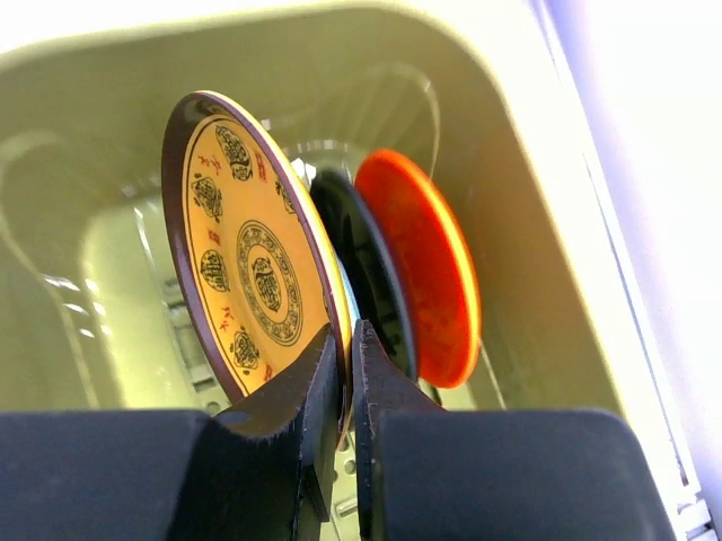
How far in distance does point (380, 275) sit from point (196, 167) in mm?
95

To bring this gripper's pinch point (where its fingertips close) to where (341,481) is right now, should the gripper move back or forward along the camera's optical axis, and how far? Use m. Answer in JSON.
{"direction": "back", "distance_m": 0.097}

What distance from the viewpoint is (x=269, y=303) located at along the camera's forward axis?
194 mm

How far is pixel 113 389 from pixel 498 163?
0.278m

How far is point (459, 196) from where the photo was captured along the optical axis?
0.933 ft

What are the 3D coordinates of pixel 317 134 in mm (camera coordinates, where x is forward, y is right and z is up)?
(326, -33, 102)

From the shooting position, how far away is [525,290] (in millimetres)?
255

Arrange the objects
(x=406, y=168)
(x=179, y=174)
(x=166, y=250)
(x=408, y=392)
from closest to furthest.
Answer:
(x=408, y=392) → (x=179, y=174) → (x=406, y=168) → (x=166, y=250)

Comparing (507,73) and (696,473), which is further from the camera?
(696,473)

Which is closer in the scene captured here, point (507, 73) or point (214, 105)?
point (214, 105)

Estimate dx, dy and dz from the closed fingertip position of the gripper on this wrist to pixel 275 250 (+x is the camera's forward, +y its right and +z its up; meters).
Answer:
(0.027, -0.029, 0.028)

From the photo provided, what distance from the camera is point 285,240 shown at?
167 mm

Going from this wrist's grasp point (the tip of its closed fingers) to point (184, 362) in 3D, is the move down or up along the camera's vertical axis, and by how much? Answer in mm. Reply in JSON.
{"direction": "down", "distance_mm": 42}

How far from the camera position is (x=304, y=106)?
28.8cm

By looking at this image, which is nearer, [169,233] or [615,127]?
[169,233]

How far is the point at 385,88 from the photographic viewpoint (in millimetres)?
278

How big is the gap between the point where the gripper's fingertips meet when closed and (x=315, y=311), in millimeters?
21

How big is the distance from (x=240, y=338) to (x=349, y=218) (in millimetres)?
80

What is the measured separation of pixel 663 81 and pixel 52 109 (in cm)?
45.8

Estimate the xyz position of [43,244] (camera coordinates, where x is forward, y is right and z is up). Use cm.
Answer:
(25.4, -18.4, 1.7)

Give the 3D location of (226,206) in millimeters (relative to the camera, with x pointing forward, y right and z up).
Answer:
(195, -60, 29)

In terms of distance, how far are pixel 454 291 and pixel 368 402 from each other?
5.77 inches

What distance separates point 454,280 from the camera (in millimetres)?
217

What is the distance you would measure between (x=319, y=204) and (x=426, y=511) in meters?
0.223

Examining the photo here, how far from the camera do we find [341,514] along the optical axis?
0.065 metres

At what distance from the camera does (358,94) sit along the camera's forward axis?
0.284 m

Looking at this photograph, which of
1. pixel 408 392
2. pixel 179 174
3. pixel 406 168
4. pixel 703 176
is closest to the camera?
pixel 408 392
